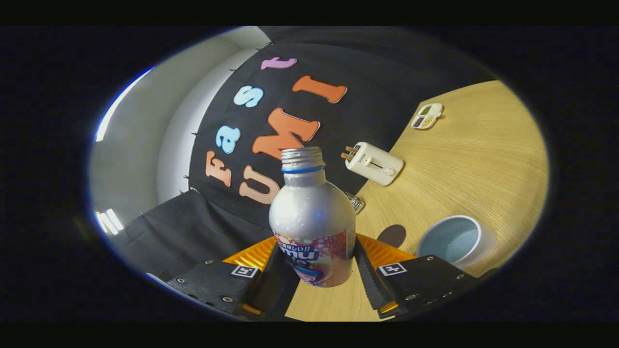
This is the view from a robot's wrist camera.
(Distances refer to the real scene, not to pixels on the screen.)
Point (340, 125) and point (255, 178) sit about six hundred ninety-nine millimetres from each other.
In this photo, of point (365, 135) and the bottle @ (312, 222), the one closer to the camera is the bottle @ (312, 222).
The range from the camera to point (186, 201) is one thousand one hundred forty-eight millimetres.
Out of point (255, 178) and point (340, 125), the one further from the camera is point (255, 178).
